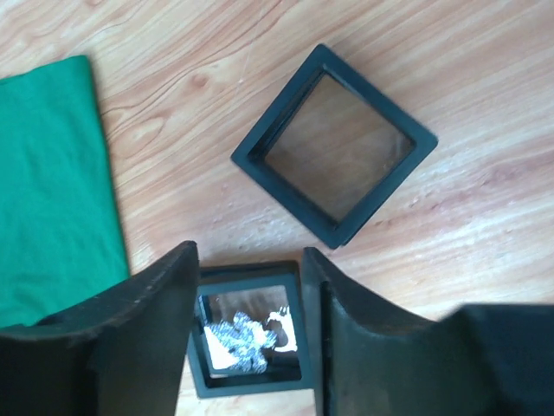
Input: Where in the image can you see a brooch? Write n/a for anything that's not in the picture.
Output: 246,333
